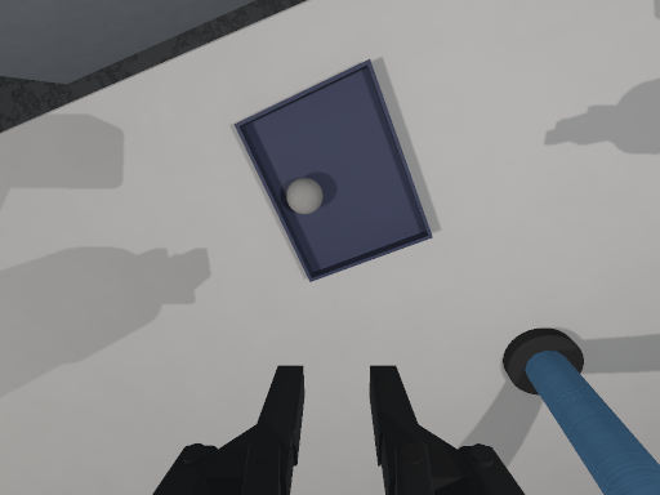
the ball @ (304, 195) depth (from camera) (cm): 37
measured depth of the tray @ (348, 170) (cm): 40
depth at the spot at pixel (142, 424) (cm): 55
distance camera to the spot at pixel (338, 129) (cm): 38
